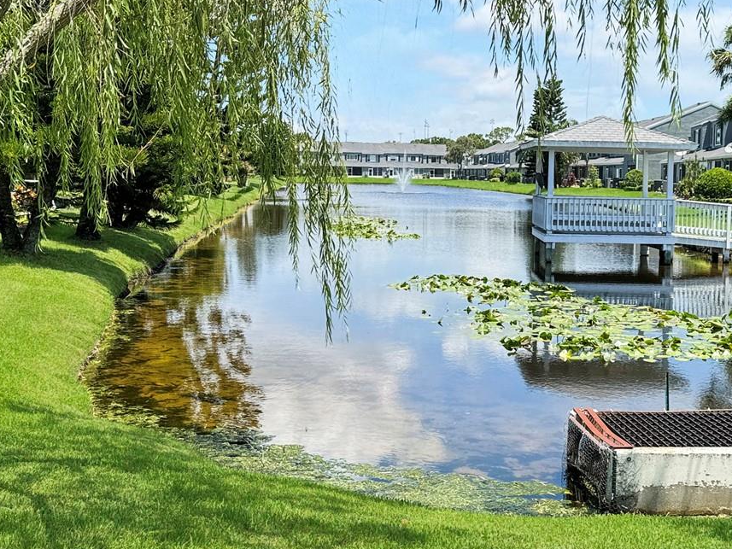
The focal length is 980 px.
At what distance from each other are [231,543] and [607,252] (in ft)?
84.7

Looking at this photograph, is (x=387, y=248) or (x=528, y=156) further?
(x=528, y=156)

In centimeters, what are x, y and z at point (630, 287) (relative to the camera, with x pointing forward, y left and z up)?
(2102, -578, -28)

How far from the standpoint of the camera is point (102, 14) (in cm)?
447

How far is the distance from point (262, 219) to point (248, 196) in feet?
39.8

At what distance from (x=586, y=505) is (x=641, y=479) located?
1.76 ft

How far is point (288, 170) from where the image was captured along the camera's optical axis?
5356 millimetres

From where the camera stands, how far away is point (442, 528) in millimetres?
6105

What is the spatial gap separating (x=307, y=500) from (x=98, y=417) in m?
3.77

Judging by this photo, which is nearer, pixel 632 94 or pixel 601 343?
pixel 632 94

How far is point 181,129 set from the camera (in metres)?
5.53

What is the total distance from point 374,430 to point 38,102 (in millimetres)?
10332

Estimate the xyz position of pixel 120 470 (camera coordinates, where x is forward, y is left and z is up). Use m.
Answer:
(6.78, 1.62, -1.29)

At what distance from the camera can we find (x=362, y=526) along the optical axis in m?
6.01

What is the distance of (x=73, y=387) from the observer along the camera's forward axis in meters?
10.5

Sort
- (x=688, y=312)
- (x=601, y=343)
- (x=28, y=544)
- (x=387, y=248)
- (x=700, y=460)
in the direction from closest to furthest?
1. (x=28, y=544)
2. (x=700, y=460)
3. (x=601, y=343)
4. (x=688, y=312)
5. (x=387, y=248)

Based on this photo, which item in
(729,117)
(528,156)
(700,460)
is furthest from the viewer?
(528,156)

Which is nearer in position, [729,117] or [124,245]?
[124,245]

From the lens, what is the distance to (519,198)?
67.6m

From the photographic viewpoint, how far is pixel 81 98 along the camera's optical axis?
4929mm

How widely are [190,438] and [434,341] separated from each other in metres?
5.81

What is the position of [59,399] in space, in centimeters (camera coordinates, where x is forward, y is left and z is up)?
(960, 287, -116)

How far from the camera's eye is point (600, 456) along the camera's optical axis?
7501 millimetres
